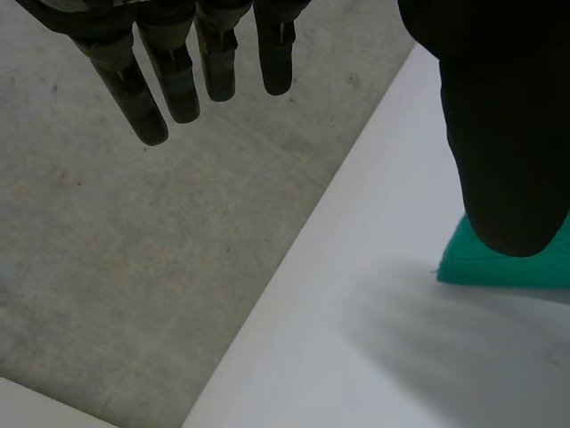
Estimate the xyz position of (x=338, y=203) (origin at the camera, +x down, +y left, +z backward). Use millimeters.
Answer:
(-22, -90, -594)

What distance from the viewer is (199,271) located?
64.3 cm

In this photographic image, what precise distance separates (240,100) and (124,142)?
0.722 feet

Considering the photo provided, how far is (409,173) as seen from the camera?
44.9 centimetres

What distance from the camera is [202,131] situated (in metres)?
0.64

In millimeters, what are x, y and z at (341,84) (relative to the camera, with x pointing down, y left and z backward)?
(-270, -113, -708)

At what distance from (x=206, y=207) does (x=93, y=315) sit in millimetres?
267

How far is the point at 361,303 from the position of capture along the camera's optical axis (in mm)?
369

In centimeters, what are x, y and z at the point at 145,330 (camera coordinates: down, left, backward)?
(20.2, 25.0, -62.0)

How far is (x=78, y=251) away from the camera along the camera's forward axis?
23.19 inches

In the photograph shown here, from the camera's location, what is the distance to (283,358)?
1.444 ft

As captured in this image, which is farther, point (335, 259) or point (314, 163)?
point (314, 163)

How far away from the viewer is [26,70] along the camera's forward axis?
0.56 meters

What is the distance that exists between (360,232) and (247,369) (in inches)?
10.36

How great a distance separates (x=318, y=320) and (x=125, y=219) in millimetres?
388

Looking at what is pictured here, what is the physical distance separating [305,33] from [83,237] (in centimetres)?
56.1

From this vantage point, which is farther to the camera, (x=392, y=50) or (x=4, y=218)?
(x=392, y=50)

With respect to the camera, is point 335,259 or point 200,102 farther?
point 200,102

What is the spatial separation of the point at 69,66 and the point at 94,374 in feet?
1.73

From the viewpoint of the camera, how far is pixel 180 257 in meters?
0.63

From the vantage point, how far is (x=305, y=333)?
0.43 meters
